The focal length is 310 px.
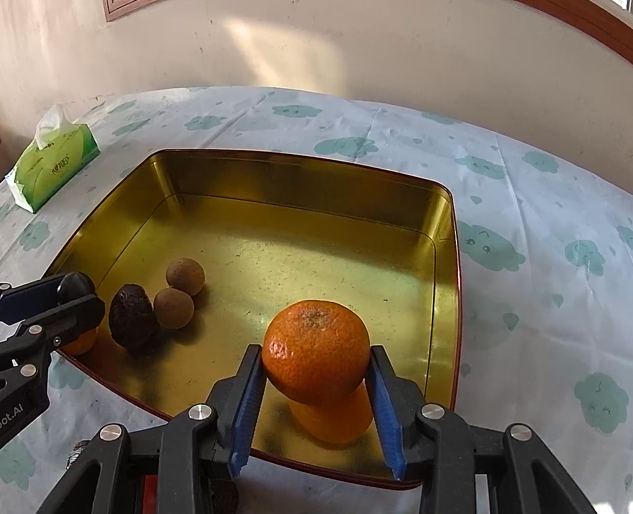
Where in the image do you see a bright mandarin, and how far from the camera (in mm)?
[316,350], 97 mm

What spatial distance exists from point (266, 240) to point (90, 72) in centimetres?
101.8

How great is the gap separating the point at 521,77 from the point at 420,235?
1.354ft

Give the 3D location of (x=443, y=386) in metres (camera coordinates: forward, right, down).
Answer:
(0.116, 0.055, 0.055)

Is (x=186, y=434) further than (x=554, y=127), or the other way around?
(x=554, y=127)

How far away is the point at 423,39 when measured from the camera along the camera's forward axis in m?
0.392

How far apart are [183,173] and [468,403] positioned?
0.881 feet

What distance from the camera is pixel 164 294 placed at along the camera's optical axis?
0.532 ft

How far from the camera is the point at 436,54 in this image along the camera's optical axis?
1.317 feet

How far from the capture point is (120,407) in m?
0.137

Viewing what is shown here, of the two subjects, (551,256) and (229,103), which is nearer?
(551,256)

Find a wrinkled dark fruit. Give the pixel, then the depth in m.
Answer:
(132, 317), 0.148 m

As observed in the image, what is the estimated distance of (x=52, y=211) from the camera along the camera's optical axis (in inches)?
10.48

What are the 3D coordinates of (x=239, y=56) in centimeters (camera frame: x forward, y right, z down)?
(53.0, -15.8, -42.3)

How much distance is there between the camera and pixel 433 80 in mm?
437

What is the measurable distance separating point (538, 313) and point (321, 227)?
0.573 feet

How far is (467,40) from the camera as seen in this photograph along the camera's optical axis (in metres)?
0.361

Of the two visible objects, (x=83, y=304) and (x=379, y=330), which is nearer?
(x=83, y=304)

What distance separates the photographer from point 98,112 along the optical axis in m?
0.495
